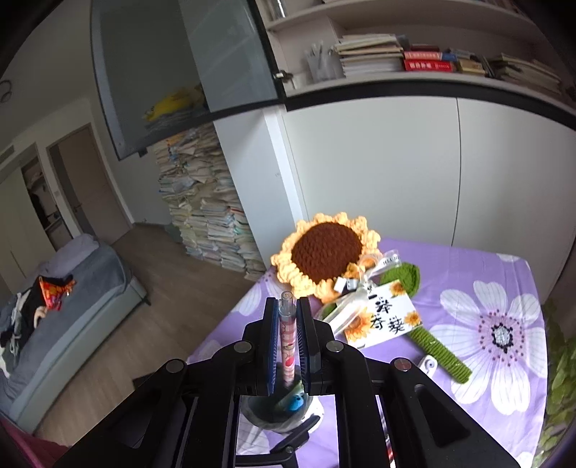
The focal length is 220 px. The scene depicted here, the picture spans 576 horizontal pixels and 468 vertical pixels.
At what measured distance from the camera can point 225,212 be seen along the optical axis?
1097 mm

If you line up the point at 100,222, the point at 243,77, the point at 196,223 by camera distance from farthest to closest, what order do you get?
the point at 100,222
the point at 196,223
the point at 243,77

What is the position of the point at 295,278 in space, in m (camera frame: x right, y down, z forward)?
(0.015, 0.054, 0.373)

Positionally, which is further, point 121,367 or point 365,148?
point 121,367

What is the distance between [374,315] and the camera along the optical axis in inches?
11.19

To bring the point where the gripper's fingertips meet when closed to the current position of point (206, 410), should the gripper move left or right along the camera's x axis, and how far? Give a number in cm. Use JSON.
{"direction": "left", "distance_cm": 2.2}

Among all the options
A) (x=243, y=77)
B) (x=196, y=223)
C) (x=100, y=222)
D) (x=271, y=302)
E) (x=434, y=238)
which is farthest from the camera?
(x=100, y=222)

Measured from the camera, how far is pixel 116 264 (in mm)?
1065

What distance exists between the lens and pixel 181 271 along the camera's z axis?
153.9cm

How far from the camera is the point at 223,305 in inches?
45.62

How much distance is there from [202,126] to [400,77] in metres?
0.795

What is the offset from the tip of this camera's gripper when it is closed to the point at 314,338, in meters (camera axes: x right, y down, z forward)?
(0.010, -0.001, -0.048)

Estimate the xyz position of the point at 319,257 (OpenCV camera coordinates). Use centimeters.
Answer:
(5.5, 2.0, 36.6)

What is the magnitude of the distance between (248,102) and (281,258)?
0.415 m

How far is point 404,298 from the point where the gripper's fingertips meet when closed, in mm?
234

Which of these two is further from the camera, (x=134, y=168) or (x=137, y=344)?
(x=134, y=168)

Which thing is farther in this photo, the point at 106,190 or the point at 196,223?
the point at 106,190

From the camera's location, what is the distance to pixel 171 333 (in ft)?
3.432

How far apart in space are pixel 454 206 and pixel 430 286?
335 millimetres

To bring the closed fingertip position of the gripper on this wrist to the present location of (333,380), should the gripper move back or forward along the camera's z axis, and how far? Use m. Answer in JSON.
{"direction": "back", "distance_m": 0.064}

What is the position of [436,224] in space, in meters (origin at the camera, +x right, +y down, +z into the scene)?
(0.450, -0.063, 0.551)

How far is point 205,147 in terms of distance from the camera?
0.870 meters

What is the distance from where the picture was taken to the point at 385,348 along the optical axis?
264 millimetres

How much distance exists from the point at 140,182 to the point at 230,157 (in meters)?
2.183

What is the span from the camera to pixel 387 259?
0.333 metres

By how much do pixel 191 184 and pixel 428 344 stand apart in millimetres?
1240

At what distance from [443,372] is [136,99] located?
66.5 cm
